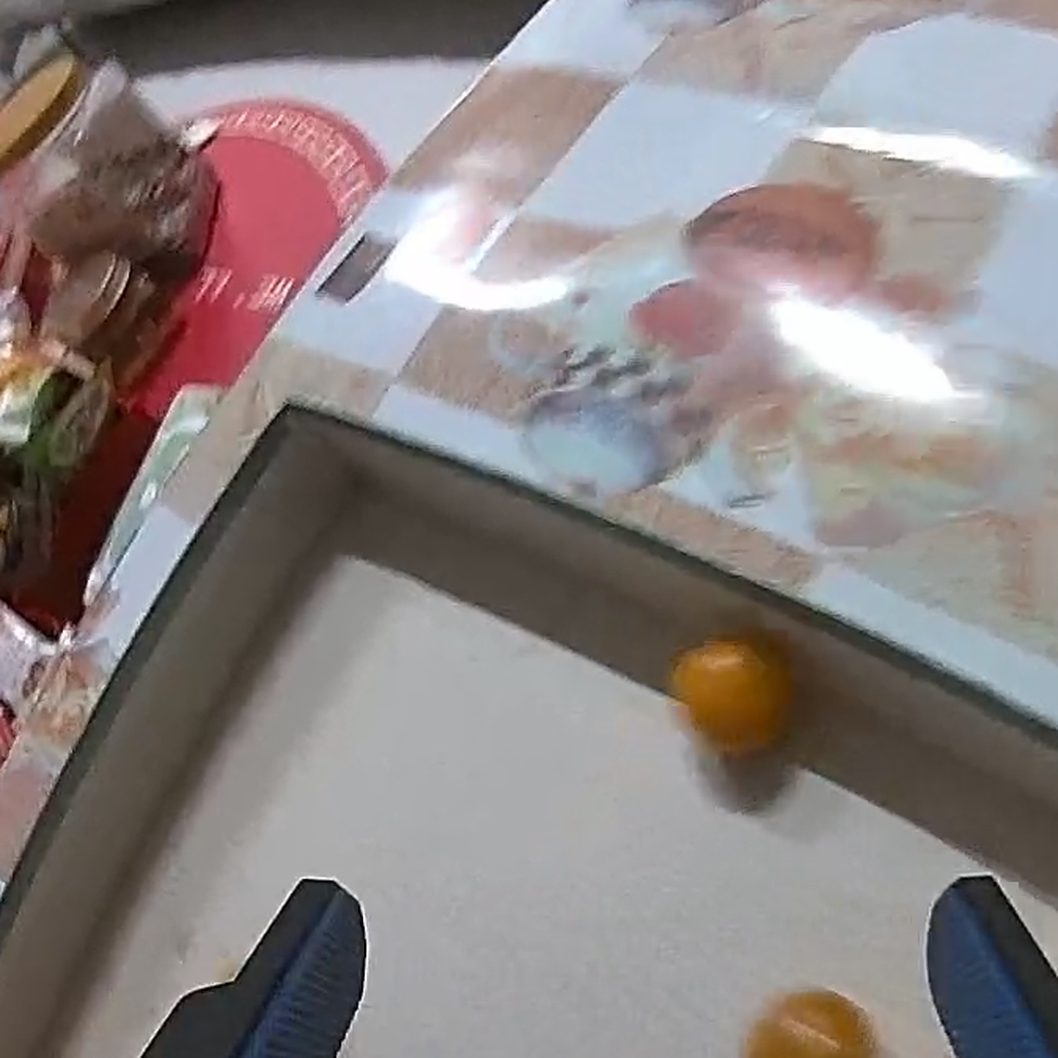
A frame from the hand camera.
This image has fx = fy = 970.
How wide does the hand have to open to take the orange at <731, 684>? Use inches. 0.8
At what distance from the camera does the orange at <731, 684> appear? Use inches. 6.8
Depth estimate for the shallow white tray at <400, 670>, please. Use inches. 8.6
